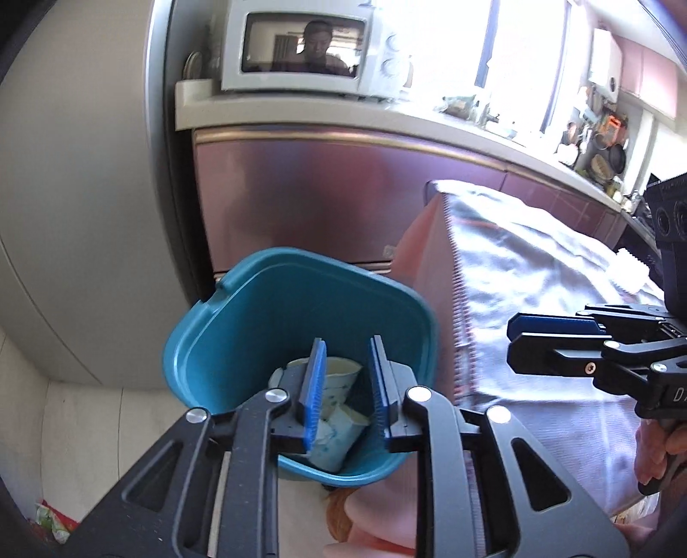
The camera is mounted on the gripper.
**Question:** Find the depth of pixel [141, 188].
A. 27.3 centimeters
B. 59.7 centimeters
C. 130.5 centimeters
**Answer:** A.

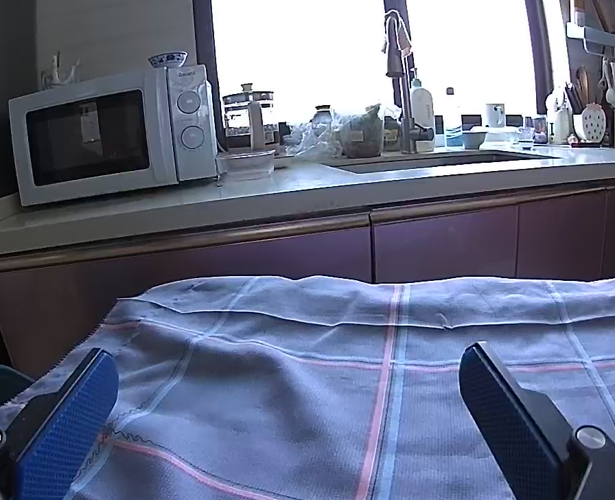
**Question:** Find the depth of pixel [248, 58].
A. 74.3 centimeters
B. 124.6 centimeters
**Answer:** B.

